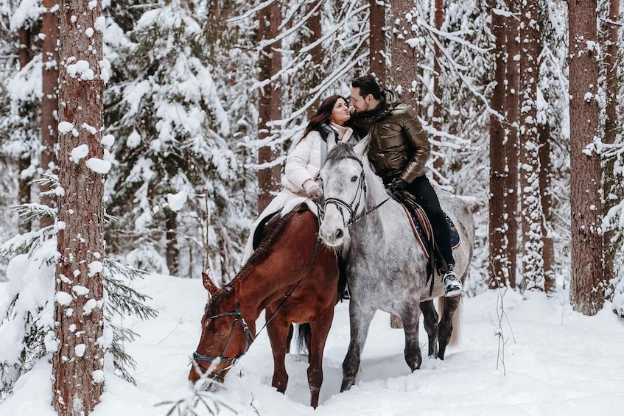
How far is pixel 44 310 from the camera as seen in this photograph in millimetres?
4273

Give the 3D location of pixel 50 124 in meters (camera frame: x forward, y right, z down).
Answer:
(11.88, -5.77, -1.85)

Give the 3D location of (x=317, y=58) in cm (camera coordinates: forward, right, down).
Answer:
(1321, 13, -367)

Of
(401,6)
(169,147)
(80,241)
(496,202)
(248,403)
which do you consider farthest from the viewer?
(169,147)

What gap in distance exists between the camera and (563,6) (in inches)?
617

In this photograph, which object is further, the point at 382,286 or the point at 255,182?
the point at 255,182

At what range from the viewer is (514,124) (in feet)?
40.9

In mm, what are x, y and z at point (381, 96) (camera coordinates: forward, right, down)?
(6008, 781, -1242)

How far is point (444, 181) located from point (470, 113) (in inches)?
271

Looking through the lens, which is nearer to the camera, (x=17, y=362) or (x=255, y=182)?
(x=17, y=362)

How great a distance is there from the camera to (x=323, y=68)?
12172 mm

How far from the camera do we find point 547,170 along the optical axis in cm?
1602

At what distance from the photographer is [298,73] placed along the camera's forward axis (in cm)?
1325

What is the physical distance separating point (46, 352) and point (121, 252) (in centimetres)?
1731

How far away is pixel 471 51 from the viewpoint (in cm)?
1473

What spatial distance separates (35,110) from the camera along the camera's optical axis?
16328 mm

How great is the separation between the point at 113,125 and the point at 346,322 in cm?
953

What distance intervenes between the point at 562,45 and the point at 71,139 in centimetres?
1517

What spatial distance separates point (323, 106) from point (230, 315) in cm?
265

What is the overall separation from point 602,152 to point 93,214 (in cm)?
875

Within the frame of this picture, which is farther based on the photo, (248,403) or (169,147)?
(169,147)

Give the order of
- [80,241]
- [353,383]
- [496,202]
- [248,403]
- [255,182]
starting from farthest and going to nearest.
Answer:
[255,182], [496,202], [353,383], [248,403], [80,241]

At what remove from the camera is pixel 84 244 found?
402cm
